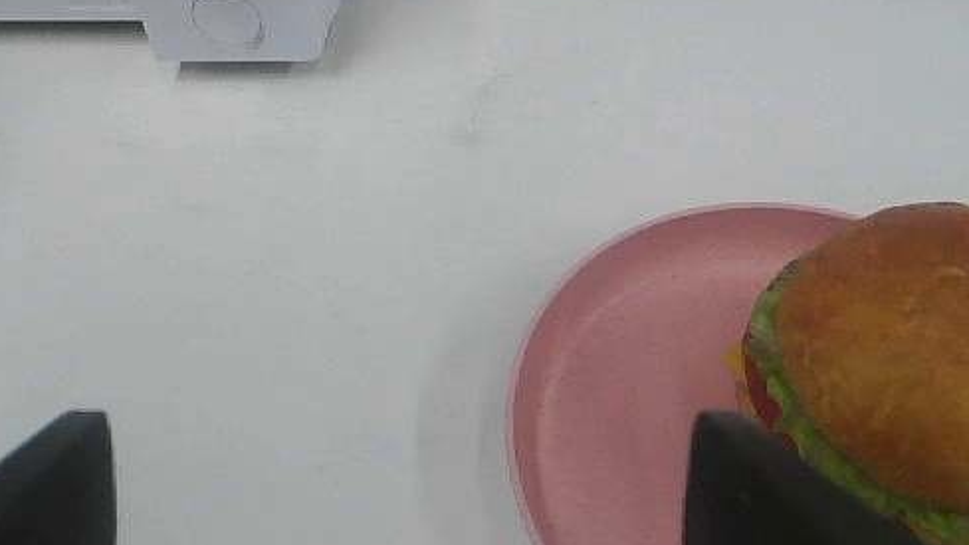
Q1. Given the gripper's current pointing direction, how far ahead of the fingertips is the pink plate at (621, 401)?
A1. About 0.232 metres.

Q2. Given the gripper's current pointing direction, how far ahead of the fingertips is the burger?
A2. About 0.134 metres.

Q3. Left or right: which way must the jaws travel to line up with the pink plate?
A3. Right.

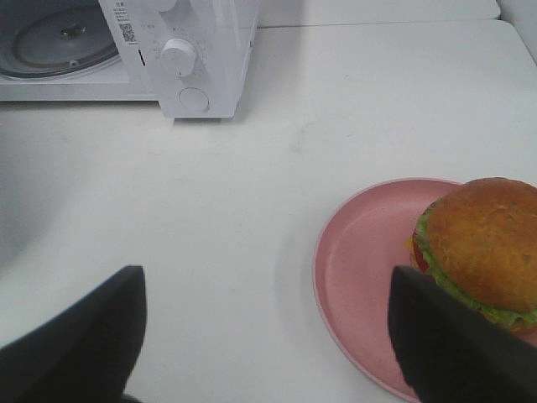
Q4. Given the gripper's current pointing direction, how far ahead of the fingertips is the pink plate at (360, 260)?
A4. About 0.233 metres.

Q5. Given the gripper's current pointing direction, how far ahead of the fingertips is the burger at (487, 248)?
A5. About 0.133 metres.

Q6. Left or right: which way must the jaws travel to line up with the burger at (487, 248)?
A6. Right.

